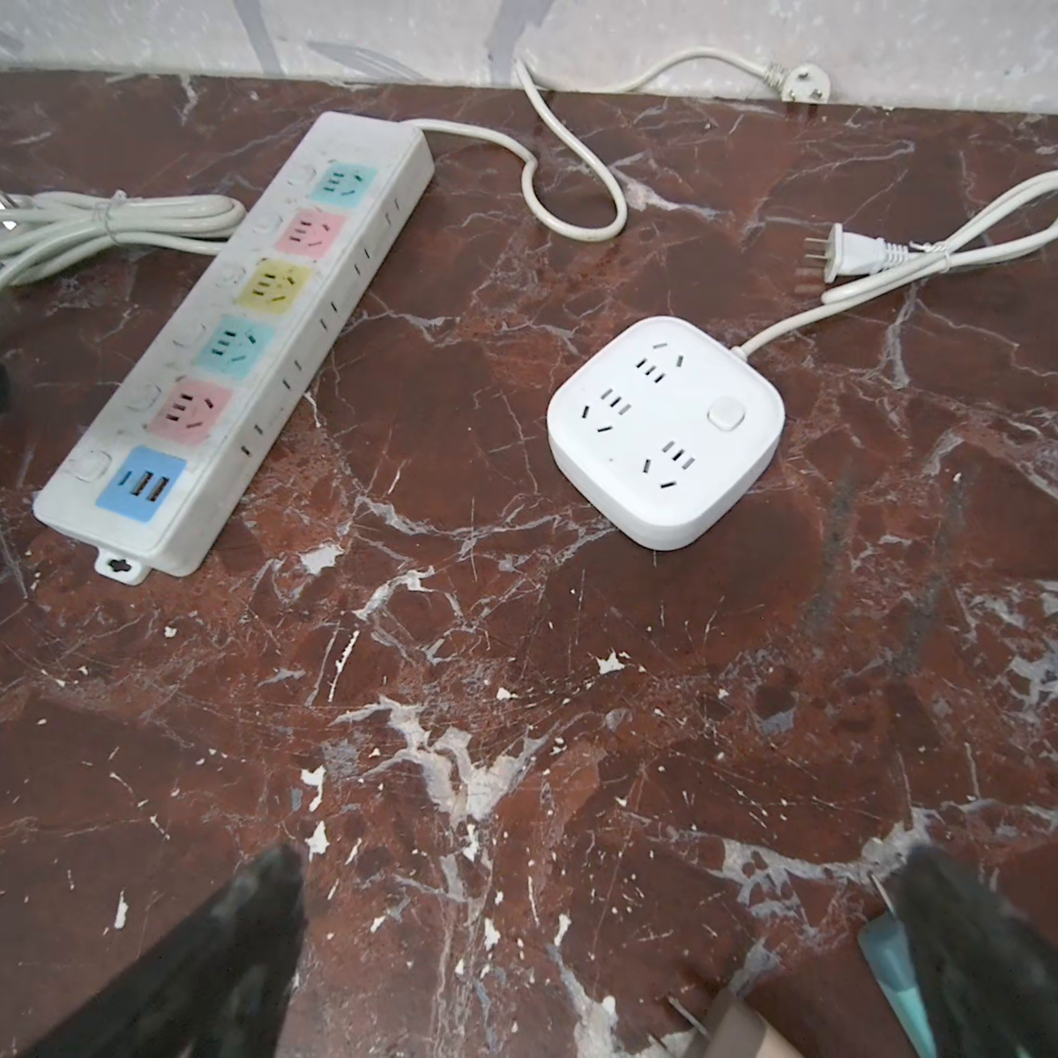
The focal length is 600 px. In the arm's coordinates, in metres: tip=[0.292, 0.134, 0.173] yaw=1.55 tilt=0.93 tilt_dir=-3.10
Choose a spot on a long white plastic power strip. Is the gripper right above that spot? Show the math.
Long white plastic power strip: pixel (143, 494)
Going straight down, the gripper lands at: (622, 859)
Error right in the image ≈ -0.229 m
Error up in the image ≈ 0.152 m
Image right, in the arm's axes = (cos(yaw), sin(yaw)) = (cos(1.55), sin(1.55)) = (0.021, 1.000)
Image up, in the arm's axes = (-sin(yaw), cos(yaw)) = (-1.000, 0.021)
Move = error right · image right + error up · image up = -0.229 · (0.021, 1.000) + 0.152 · (-1.000, 0.021) = (-0.157, -0.226) m
Goal = tip + move = (0.292, 0.134) + (-0.157, -0.226) = (0.135, -0.092) m
Length of the move = √((-0.157)² + (-0.226)²) = 0.275 m
Lined up (within 0.02 m)? 0.275 ≥ 0.02, so no
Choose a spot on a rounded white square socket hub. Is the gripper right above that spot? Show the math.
Rounded white square socket hub: pixel (666, 416)
Going straight down, the gripper lands at: (622, 859)
Error right in the image ≈ 0.028 m
Error up in the image ≈ 0.180 m
Image right, in the arm's axes = (cos(yaw), sin(yaw)) = (cos(1.55), sin(1.55)) = (0.021, 1.000)
Image up, in the arm's axes = (-sin(yaw), cos(yaw)) = (-1.000, 0.021)
Move = error right · image right + error up · image up = 0.028 · (0.021, 1.000) + 0.180 · (-1.000, 0.021) = (-0.179, 0.032) m
Goal = tip + move = (0.292, 0.134) + (-0.179, 0.032) = (0.113, 0.166) m
Length of the move = √((-0.179)² + 0.032²) = 0.182 m
Lined up (within 0.02 m)? 0.182 ≥ 0.02, so no
